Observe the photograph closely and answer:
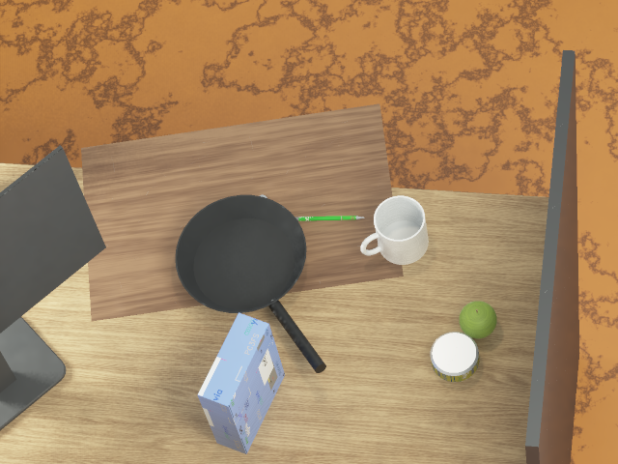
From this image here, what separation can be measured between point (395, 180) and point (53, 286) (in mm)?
1201

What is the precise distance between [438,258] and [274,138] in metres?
0.404

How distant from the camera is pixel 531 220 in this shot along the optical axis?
3.926 m

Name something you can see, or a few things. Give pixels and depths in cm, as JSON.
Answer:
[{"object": "can", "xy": [454, 357], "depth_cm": 378.1}, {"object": "box", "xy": [241, 383], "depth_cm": 361.8}]

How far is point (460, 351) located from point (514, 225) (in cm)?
28.2

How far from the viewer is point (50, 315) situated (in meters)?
3.951

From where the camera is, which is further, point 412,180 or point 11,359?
point 412,180

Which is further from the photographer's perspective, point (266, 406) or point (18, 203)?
point (266, 406)

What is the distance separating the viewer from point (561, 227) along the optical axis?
11.314 ft

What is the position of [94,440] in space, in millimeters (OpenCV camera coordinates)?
(-379, 367, 3826)

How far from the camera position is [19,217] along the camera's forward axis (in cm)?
358.6

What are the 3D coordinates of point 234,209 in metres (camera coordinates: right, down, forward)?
(-0.138, -0.042, 3.981)

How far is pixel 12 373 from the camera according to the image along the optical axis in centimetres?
386.2

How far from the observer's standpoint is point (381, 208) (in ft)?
12.733

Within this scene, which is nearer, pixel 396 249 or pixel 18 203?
pixel 18 203

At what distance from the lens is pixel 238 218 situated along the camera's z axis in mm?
3993

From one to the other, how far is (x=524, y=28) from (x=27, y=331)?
1569 millimetres

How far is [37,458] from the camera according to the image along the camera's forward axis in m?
3.822
